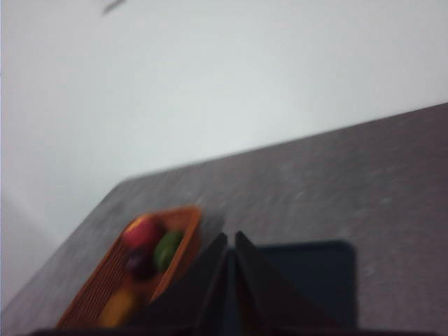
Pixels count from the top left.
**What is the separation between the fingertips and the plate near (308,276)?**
The fingertips are 37.2 centimetres from the plate near (308,276).

